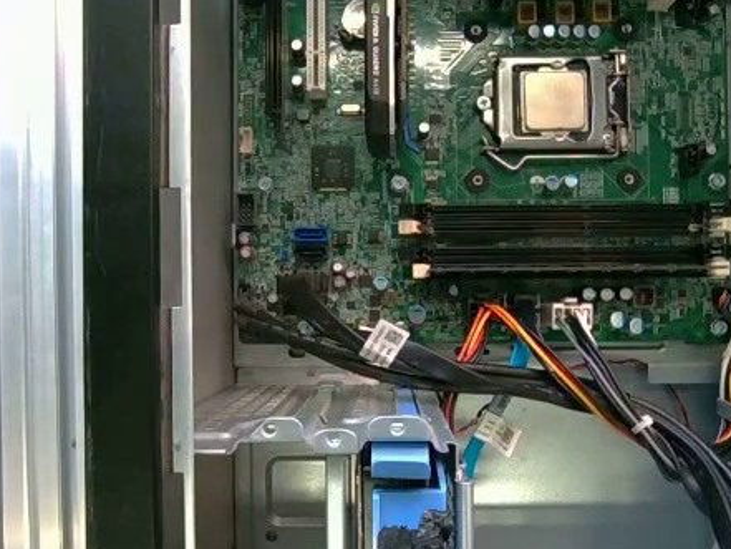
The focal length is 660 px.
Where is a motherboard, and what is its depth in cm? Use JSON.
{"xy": [483, 75], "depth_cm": 32.7}
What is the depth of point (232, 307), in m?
0.328
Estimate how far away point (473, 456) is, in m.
0.286
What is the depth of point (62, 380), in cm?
34.7
